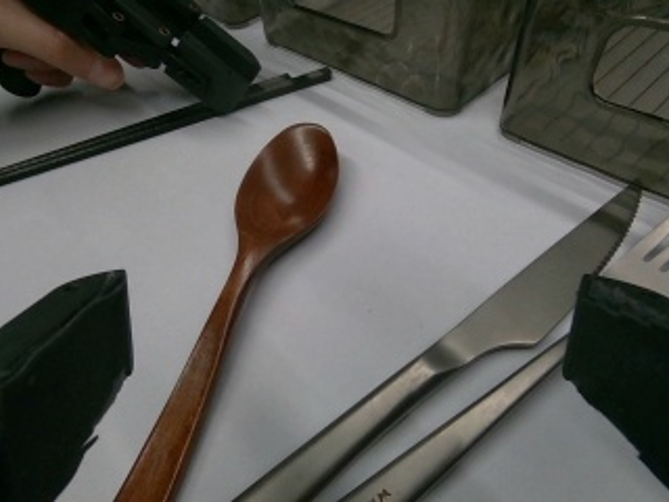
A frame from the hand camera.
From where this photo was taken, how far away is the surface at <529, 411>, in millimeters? About 135 millimeters.
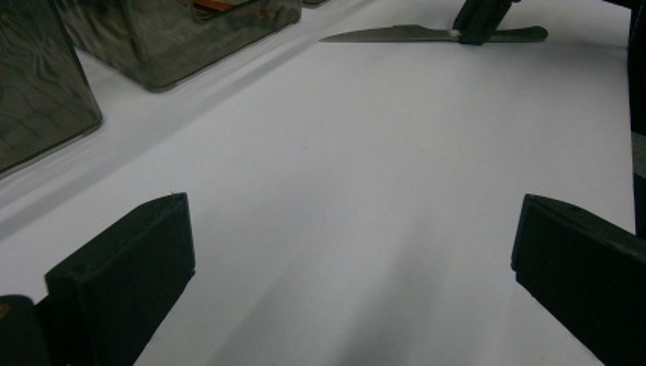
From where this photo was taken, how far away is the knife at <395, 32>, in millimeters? About 290 millimeters.
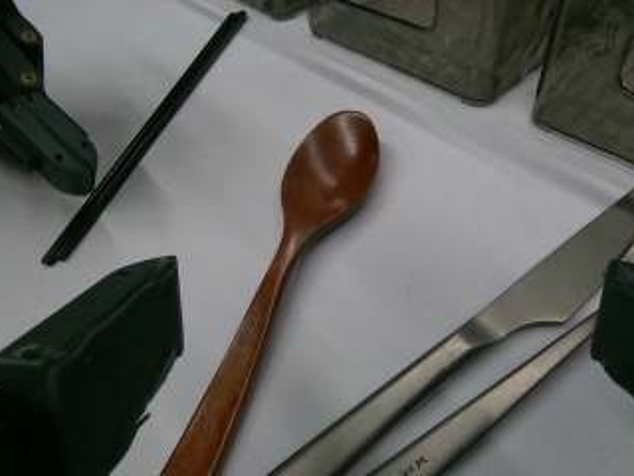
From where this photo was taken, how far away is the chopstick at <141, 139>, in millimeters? About 251 millimeters.
